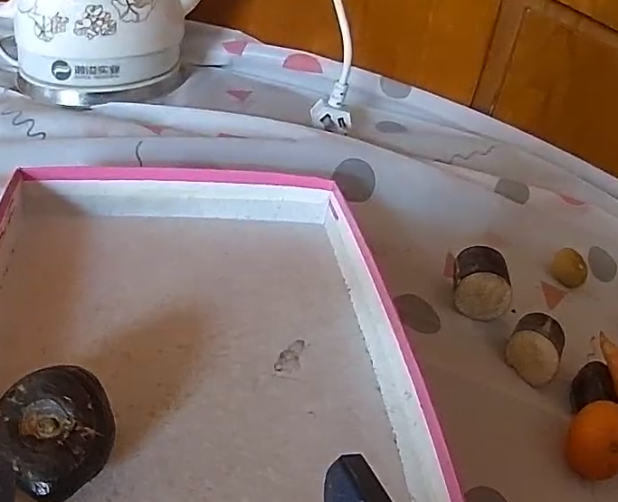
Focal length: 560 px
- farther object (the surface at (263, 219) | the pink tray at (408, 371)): The surface at (263, 219).
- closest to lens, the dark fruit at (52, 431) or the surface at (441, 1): The dark fruit at (52, 431).
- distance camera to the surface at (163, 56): 442 millimetres.
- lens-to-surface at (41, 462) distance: 157 millimetres.
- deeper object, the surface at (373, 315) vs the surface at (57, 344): The surface at (373, 315).
